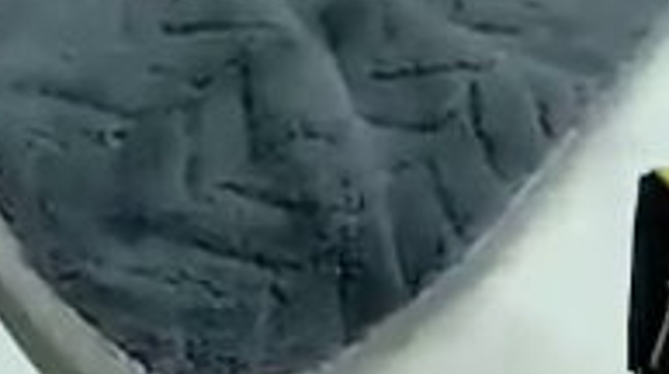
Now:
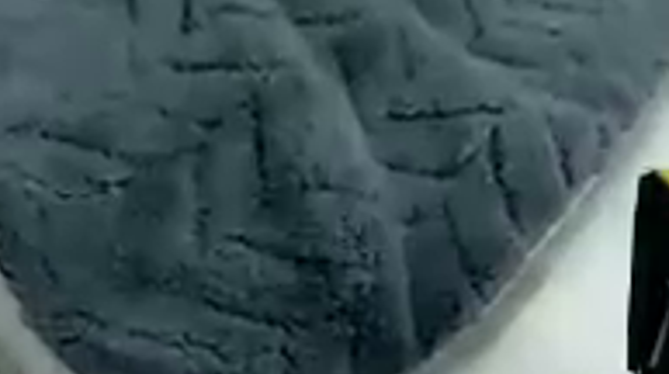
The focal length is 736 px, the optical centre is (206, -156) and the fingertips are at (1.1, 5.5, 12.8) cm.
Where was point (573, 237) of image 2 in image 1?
[554, 186]
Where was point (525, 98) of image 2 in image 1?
[503, 60]
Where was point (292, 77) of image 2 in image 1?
[279, 37]
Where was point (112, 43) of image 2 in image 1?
[108, 9]
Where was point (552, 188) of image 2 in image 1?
[532, 140]
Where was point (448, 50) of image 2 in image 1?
[428, 17]
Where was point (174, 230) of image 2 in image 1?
[168, 177]
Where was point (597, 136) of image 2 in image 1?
[575, 95]
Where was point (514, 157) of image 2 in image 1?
[493, 112]
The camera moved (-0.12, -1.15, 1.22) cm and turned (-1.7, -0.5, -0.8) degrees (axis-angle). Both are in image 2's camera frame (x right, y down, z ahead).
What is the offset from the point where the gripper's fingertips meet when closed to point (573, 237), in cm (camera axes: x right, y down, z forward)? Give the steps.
In image 1: (554, 186)
Lens distortion: too large to triangulate
Estimated depth ≈ 13.6 cm
Right of the camera ≈ 8.4 cm
Down from the camera ≈ 9.0 cm
Offset = (right, down, depth) - fingertips = (8.4, 9.0, 13.6) - (1.1, 5.5, 12.8) = (7.3, 3.5, 0.8) cm
Would closing now pinch that exact spot? no
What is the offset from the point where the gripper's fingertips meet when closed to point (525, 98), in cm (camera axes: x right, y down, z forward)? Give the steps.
In image 1: (503, 60)
Lens distortion: too large to triangulate
Estimated depth ≈ 16.2 cm
Right of the camera ≈ 7.9 cm
Down from the camera ≈ 6.3 cm
Offset = (right, down, depth) - fingertips = (7.9, 6.3, 16.2) - (1.1, 5.5, 12.8) = (6.8, 0.8, 3.4) cm
Would closing now pinch that exact spot? no
